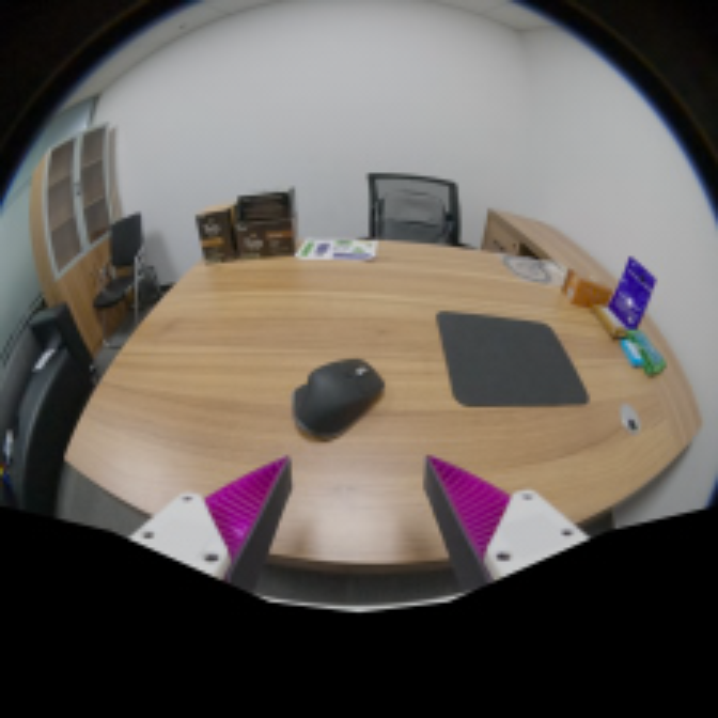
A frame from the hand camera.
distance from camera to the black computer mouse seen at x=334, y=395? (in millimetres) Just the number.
295
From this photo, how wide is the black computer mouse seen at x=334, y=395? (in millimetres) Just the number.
71
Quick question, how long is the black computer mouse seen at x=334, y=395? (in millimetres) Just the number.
106
